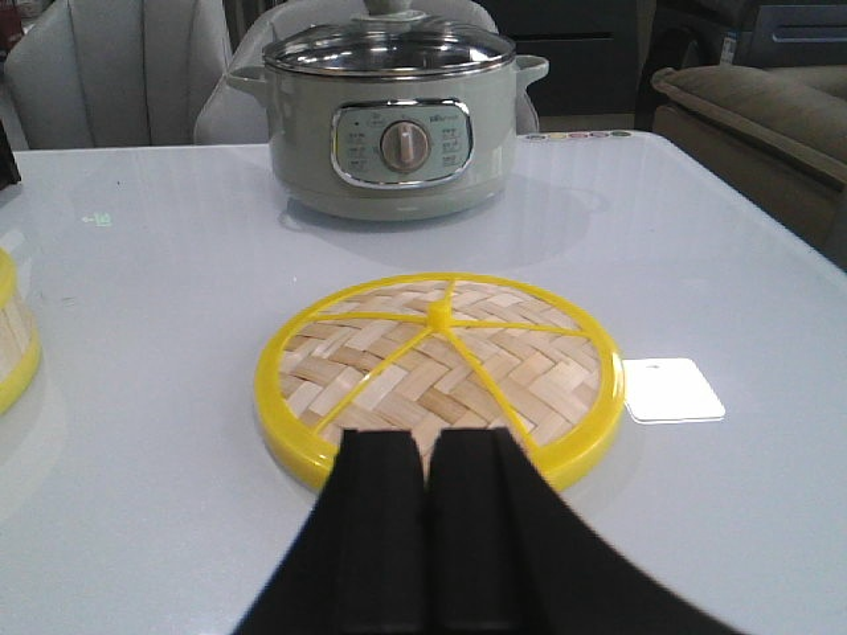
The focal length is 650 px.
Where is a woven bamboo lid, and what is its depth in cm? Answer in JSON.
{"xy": [421, 353], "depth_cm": 36.9}
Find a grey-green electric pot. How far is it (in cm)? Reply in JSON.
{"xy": [389, 106], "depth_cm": 53.4}
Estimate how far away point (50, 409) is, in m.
0.391
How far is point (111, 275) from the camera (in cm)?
54.0
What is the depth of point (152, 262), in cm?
56.1
